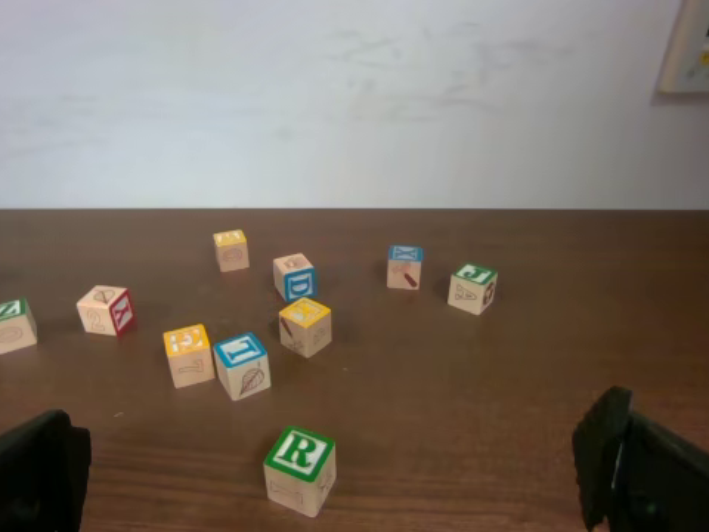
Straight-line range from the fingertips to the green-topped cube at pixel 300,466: 17.3 cm.
